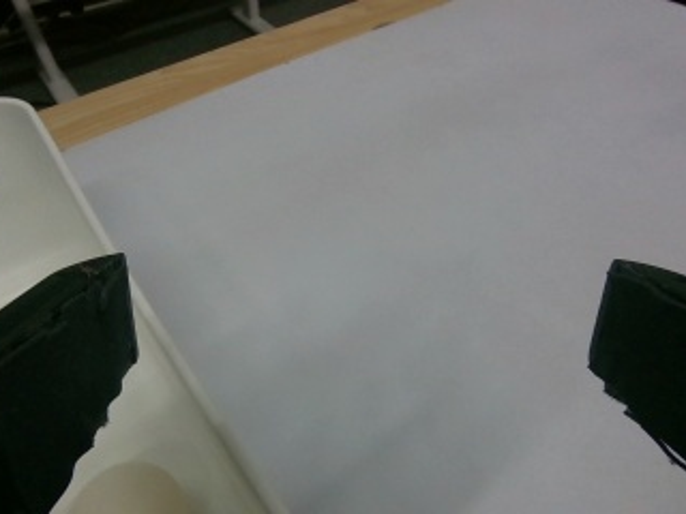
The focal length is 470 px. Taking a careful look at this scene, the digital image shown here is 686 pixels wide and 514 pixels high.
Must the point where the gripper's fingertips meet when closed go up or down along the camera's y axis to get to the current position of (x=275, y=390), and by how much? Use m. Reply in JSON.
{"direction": "down", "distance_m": 0.056}

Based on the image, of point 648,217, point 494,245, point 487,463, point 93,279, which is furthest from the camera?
point 648,217

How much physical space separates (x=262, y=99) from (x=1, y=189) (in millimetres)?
205

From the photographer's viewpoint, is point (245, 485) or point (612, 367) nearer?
point (612, 367)

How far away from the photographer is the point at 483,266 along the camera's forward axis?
27.0 centimetres

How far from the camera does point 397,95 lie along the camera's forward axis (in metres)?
0.380

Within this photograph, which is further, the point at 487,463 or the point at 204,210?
the point at 204,210

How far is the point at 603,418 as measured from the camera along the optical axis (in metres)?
0.217

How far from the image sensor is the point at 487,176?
1.051 ft

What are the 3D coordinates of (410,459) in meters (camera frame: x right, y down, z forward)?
(0.028, 0.086, 0.199)

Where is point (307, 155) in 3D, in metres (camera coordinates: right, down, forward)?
(-0.025, -0.072, 0.325)

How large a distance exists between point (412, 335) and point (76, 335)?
189mm

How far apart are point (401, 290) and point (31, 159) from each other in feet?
0.649

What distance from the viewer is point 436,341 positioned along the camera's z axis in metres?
0.236

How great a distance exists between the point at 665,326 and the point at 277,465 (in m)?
0.162

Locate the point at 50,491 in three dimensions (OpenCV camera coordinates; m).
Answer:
(-0.040, 0.032, 0.061)

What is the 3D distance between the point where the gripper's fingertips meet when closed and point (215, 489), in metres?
0.126

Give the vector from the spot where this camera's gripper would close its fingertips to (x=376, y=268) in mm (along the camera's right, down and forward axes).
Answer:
(14, 0, 151)

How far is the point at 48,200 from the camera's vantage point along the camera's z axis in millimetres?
232

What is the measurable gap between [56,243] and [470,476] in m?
0.242

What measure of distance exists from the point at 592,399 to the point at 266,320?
16.0 cm

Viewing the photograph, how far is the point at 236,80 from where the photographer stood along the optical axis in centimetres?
42.5

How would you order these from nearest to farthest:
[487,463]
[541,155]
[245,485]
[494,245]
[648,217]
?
[245,485] → [487,463] → [494,245] → [648,217] → [541,155]

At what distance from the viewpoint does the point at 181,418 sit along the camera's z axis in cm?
20.2

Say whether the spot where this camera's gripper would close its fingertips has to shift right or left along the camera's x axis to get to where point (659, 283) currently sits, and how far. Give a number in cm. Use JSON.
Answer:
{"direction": "right", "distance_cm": 4.5}

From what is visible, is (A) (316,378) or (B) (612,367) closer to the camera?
(B) (612,367)

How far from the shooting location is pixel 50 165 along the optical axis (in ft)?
0.683
